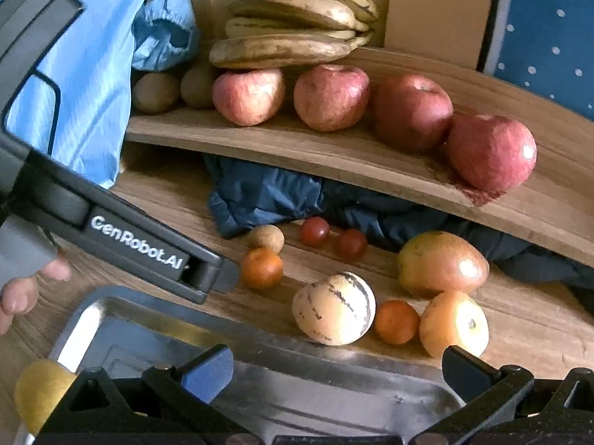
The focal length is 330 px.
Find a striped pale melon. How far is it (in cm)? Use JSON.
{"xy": [333, 308], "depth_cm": 18.4}
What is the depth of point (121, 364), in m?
0.19
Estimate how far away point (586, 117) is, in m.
0.21
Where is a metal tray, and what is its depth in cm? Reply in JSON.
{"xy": [290, 388], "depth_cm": 19.3}
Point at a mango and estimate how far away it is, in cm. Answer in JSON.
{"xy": [442, 264], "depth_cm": 20.9}
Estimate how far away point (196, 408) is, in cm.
6.6
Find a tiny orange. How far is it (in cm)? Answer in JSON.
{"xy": [396, 321], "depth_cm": 20.6}
